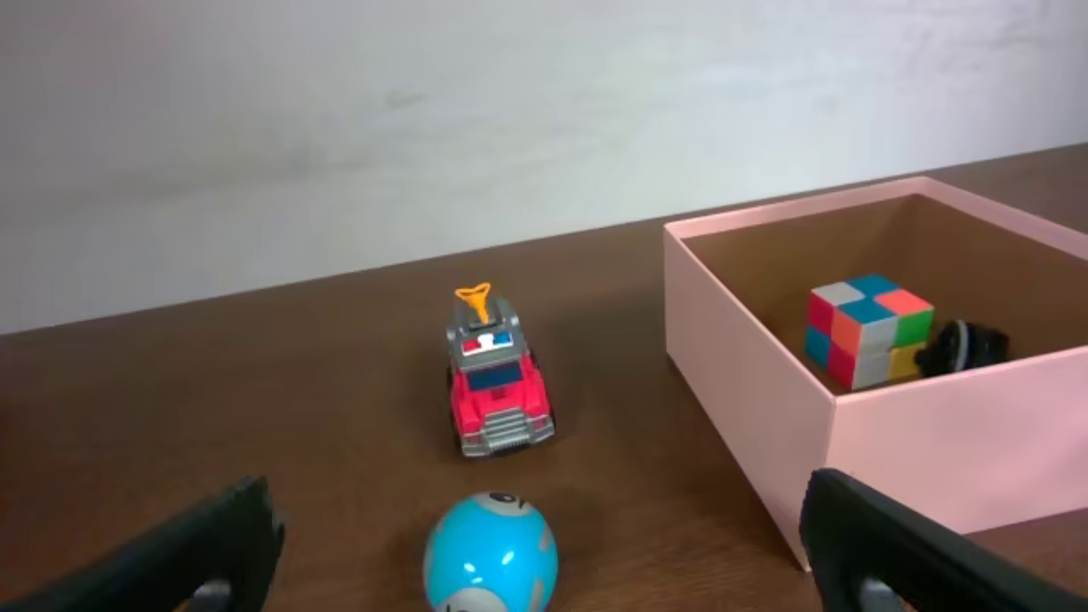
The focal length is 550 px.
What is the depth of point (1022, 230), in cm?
31.0
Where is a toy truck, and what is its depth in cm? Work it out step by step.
Pixel: (504, 422)
Endpoints: (470, 290), (510, 451)
Apparent size = √((510 - 470)² + (451 - 290)²) = 166 px
Physical size ≈ 10.8 cm
Distance = focal length · physical size / apparent size = 550 · 10.8 / 166 = 35.8 cm
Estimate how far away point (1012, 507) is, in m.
0.253
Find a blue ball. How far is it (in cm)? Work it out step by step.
Pixel: (493, 558)
Endpoints: (427, 551), (556, 551)
Apparent size = 556 - 427 = 129 px
Physical size ≈ 5.6 cm
Distance = focal length · physical size / apparent size = 550 · 5.6 / 129 = 23.9 cm
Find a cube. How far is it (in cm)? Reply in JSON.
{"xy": [871, 320], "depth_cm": 32.9}
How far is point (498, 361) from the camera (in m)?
0.325
